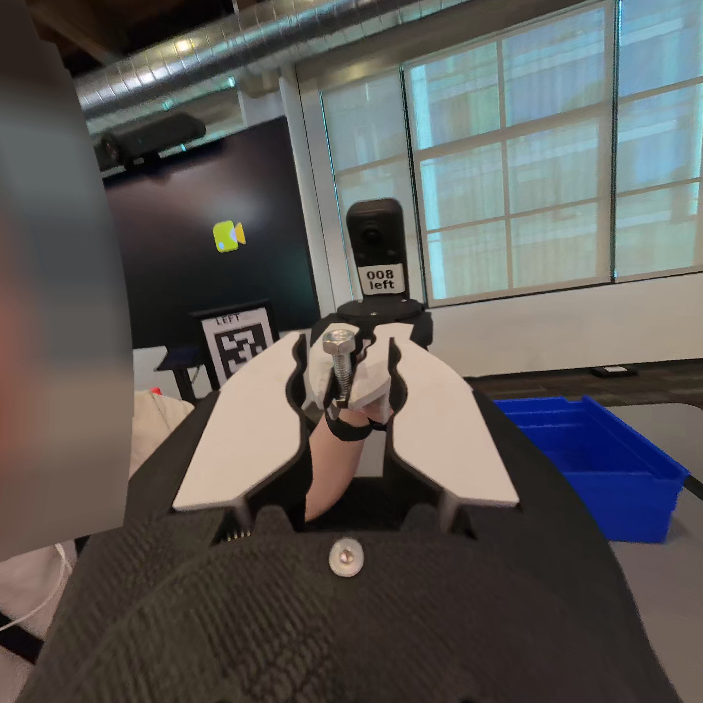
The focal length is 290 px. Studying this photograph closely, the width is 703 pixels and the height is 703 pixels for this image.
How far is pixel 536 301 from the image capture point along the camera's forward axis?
2.62 m

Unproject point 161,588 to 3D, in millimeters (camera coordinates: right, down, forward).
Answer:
(-30, 37, 47)

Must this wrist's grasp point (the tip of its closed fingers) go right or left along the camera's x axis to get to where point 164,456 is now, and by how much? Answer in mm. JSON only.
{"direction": "left", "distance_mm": 44}

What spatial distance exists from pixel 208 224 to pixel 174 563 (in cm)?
175.3

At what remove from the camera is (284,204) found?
4.598 ft

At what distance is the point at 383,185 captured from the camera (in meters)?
2.73

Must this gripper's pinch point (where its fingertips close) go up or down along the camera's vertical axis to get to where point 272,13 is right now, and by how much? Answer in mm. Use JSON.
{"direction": "up", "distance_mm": 2123}

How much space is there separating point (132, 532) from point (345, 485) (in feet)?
1.26

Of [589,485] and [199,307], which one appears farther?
[199,307]

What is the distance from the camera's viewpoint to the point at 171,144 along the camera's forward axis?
4.495 feet

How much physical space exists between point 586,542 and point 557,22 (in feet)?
11.90

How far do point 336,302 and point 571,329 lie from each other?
215.2 cm

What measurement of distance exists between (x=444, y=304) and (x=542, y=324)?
0.87m

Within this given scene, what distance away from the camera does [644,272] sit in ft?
8.10

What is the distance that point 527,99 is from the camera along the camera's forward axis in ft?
7.73

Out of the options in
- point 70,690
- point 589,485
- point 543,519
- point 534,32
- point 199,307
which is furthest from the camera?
point 534,32

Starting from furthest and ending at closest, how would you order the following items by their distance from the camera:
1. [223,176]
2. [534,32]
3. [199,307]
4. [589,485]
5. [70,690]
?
1. [534,32]
2. [199,307]
3. [223,176]
4. [589,485]
5. [70,690]

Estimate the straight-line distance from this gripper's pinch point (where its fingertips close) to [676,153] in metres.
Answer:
3.58

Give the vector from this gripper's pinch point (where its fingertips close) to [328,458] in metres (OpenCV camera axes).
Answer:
(-0.029, 0.146, 0.241)

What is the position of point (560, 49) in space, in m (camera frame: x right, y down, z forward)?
(1.586, -2.297, 2.244)

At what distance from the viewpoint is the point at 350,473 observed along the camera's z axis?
1.318ft

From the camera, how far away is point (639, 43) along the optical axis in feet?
7.04

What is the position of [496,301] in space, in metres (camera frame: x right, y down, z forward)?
(1.324, -0.452, 2.689)

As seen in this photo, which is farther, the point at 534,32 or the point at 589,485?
the point at 534,32

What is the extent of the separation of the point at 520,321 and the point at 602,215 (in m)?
1.04

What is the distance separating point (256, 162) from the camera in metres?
1.38

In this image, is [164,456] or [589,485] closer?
[164,456]
